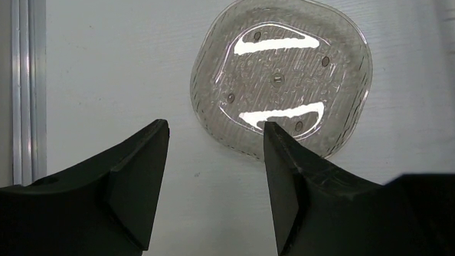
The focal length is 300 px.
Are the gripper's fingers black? Yes, they are black.
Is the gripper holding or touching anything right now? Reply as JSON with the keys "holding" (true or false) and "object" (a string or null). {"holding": false, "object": null}
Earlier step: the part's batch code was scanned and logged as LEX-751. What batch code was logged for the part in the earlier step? LEX-751
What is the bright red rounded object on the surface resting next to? The rounded object isn't bright red; it is a see-through greyish colour and lies alone on the pale surface.
How far is the aluminium rail at (24,45) laterally from where the fingertips are, in mm? Tell me briefly. Should be 227mm left.
